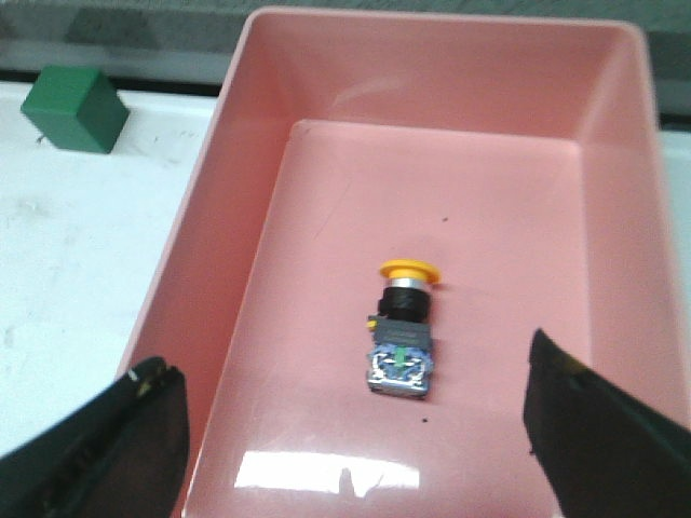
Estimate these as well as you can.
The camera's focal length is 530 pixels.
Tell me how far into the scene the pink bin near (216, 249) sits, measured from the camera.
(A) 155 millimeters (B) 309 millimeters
B
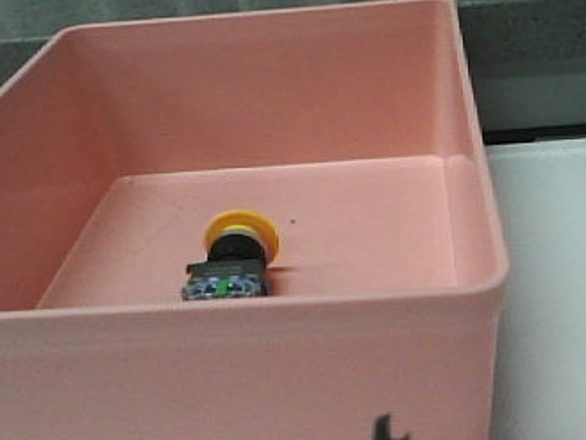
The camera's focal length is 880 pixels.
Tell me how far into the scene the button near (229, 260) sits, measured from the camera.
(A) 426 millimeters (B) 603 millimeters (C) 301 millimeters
A
